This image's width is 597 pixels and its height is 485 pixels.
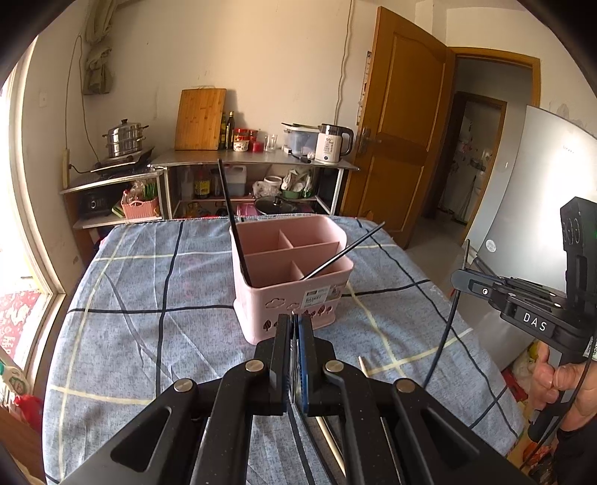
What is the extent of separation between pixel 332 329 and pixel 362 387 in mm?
284

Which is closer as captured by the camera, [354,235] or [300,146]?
[354,235]

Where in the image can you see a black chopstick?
[447,320]

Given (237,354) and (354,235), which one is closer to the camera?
(237,354)

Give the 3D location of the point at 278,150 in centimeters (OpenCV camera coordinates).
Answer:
(-11.7, -75.0, 143.3)

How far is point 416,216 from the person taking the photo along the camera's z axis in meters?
1.807

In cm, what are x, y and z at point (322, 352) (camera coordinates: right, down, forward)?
(1.1, 3.8, 9.0)

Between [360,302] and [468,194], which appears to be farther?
[468,194]

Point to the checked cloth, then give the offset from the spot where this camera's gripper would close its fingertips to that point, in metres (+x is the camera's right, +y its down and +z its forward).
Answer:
(149, 298), offset (-0.249, 0.029, 0.199)

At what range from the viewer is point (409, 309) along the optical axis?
39.4 centimetres

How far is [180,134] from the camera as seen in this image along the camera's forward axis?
120.9cm

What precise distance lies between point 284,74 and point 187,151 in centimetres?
84.2

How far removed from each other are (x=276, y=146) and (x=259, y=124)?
0.207 m

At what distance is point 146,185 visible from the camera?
104.4cm

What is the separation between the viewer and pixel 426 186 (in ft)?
5.352

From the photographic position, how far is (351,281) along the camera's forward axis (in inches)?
17.14

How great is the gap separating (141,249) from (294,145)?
3.993 ft

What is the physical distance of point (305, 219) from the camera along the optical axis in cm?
33.3

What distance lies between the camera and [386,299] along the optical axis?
0.413 m

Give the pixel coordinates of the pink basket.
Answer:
(291, 276)
